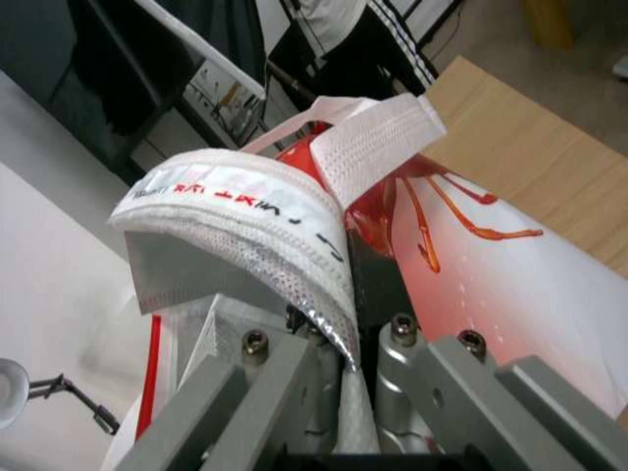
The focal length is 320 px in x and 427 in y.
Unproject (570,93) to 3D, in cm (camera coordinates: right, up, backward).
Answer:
(106.6, 45.2, -131.7)

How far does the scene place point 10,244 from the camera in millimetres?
772

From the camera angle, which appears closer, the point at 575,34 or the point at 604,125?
the point at 604,125

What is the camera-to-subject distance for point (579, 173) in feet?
1.134

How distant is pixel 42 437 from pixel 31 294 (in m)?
0.519

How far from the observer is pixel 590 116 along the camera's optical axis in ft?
3.951

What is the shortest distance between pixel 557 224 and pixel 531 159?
9.1 centimetres

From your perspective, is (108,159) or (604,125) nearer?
(108,159)

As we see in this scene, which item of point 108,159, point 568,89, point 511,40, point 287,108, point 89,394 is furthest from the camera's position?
point 287,108

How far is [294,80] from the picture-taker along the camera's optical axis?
2573 millimetres

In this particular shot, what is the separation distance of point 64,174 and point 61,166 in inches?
0.73

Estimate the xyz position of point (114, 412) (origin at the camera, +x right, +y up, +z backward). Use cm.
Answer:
(-67.3, -43.7, -105.4)

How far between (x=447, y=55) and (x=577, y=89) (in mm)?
1022

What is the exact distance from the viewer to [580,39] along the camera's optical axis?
4.634ft

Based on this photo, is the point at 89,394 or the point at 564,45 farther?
the point at 564,45

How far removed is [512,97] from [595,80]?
3.863ft

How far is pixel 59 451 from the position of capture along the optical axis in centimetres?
113.6

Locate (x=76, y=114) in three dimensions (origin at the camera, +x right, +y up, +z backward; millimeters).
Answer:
(-576, 222, -757)

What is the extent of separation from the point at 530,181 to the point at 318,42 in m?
1.252

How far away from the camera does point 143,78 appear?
974 mm

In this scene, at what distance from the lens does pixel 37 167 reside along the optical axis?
0.766m

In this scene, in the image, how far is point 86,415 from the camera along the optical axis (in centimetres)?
105.4

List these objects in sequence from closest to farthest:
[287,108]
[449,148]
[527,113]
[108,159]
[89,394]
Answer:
[527,113] → [449,148] → [108,159] → [89,394] → [287,108]
